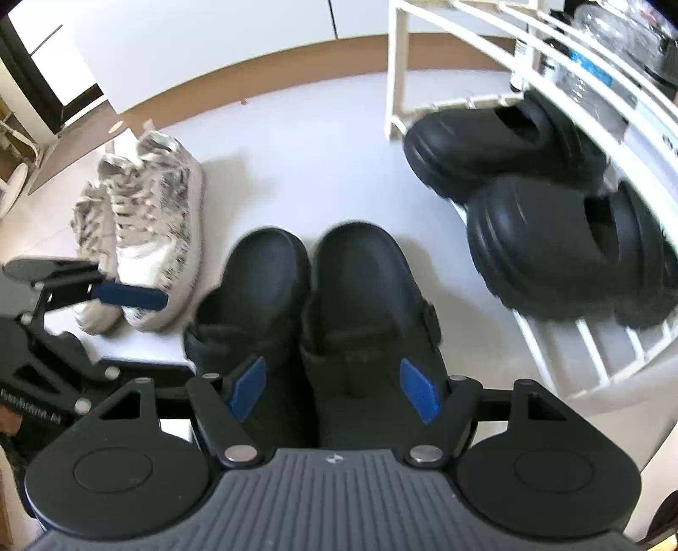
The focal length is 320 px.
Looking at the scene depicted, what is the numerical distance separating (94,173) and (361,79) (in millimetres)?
632

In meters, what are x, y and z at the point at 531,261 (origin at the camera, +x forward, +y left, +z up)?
(0.186, -0.133, 0.017)

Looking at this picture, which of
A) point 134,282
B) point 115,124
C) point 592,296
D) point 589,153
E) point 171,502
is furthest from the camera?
point 115,124

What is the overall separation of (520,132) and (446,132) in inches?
3.18

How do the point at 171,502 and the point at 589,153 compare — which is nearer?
the point at 171,502

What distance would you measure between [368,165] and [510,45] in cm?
42.1

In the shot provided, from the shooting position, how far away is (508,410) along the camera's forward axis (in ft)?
0.245

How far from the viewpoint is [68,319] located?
0.360 meters

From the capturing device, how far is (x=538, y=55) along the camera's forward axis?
1.068 ft

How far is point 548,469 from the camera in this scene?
4.4 centimetres

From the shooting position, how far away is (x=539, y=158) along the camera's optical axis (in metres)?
0.229

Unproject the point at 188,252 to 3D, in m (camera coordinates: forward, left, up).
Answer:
(0.346, 0.178, 0.041)

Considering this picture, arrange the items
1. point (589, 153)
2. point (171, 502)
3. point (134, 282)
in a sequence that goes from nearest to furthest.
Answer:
point (171, 502) → point (589, 153) → point (134, 282)

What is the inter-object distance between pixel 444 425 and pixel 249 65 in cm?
60.4

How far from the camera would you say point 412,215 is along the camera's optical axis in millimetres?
339

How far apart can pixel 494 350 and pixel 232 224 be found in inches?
13.08

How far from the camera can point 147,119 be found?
0.506m

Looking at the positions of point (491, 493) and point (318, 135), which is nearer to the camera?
point (491, 493)

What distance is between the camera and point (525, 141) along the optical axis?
0.223 metres

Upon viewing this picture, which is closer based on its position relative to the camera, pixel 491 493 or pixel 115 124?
pixel 491 493

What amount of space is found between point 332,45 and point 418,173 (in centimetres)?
35.8

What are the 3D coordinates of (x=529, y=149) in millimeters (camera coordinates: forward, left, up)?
(224, -173, 123)

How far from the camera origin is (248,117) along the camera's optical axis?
1.608 ft
